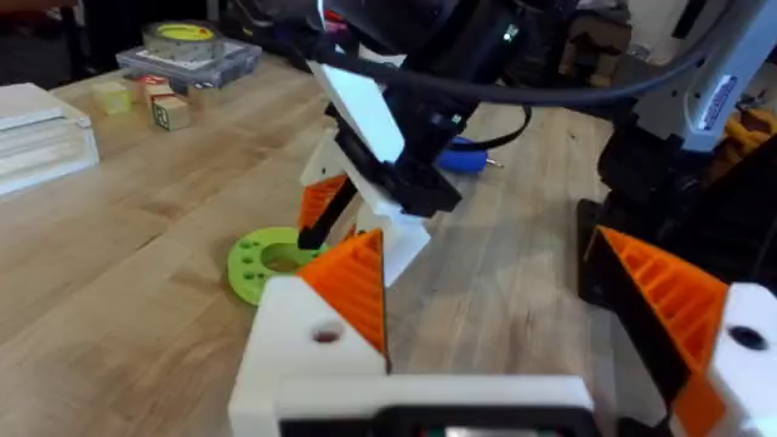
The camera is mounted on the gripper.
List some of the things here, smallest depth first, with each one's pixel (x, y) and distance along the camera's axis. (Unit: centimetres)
1. white box: [43, 137], 43.3 cm
2. wooden letter block: [170, 113], 53.9 cm
3. wooden letter block: [113, 97], 55.1 cm
4. wooden letter block: [152, 92], 56.3 cm
5. blue screwdriver: [463, 163], 57.4 cm
6. wooden letter block: [202, 95], 59.8 cm
7. wooden letter block: [140, 84], 64.3 cm
8. yellow tape roll: [188, 41], 64.5 cm
9. clear plastic case: [240, 58], 71.6 cm

